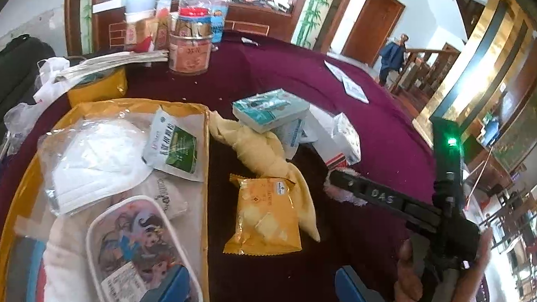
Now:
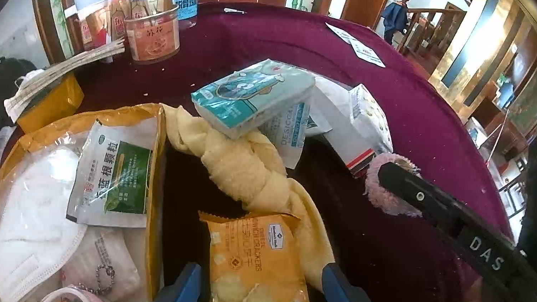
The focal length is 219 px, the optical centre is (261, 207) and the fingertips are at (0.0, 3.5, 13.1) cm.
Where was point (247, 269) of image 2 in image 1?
[262, 203]
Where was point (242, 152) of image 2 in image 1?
[262, 142]
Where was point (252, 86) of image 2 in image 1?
[273, 105]
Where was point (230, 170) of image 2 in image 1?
[254, 151]
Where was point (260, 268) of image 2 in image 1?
[271, 204]
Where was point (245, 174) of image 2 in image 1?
[262, 154]
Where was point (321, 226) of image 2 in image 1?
[307, 189]
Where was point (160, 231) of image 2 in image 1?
[205, 184]
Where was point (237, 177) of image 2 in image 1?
[257, 156]
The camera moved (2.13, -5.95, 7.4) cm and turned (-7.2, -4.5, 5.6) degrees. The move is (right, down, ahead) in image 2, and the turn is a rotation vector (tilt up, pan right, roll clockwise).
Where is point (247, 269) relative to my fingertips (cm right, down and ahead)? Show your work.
Match in image 1: (262, 203)
Lens distortion: small
Corrected for the turn = (262, 203) rotated by (7.2, 4.5, -5.6) degrees = (278, 174)
Shift in y = 174 − 269 = -95 px
Pixels from centre = 174 − 207 = -33 px
Depth = (focal length × move down − pixels from centre × move ahead) / shift = (219 × (-5.95) − (-33) × 7.4) / (-95) = (-1303.05 − (-244.2)) / (-95) = -1058.85 / (-95) = 11.1 cm
Right of the camera ≈ -0.8 cm
Down from the camera ≈ 3.3 cm
Offset = (right, down, depth) − fingertips = (-0.8, 3.3, 11.1) − (0.0, 3.5, 13.1) = (-0.8, -0.2, -2.0) cm
Would the fingertips close on that exact spot? yes
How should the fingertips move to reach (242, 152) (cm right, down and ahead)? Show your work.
Match in image 1: (262, 142)
Lens distortion: small
Corrected for the turn = (262, 142) rotated by (7.2, 4.5, -5.6) degrees = (272, 110)
Shift in y = 110 − 152 = -42 px
Pixels from centre = 110 − 207 = -97 px
Depth = (focal length × move down − pixels from centre × move ahead) / shift = (219 × (-5.95) − (-97) × 7.4) / (-42) = (-1303.05 − (-717.8)) / (-42) = -585.25 / (-42) = 13.9 cm
Right of the camera = (x − centre x) × depth / focal length = (242 − 261) × 13.9 / 219 = -1.2 cm
Down from the camera = (y − centre y) × depth / focal length = (152 − 207) × 13.9 / 219 = -3.5 cm
Offset = (right, down, depth) − fingertips = (-1.2, -3.5, 13.9) − (0.0, 3.5, 13.1) = (-1.2, -7.0, 0.8) cm
Would the fingertips close on that exact spot? no
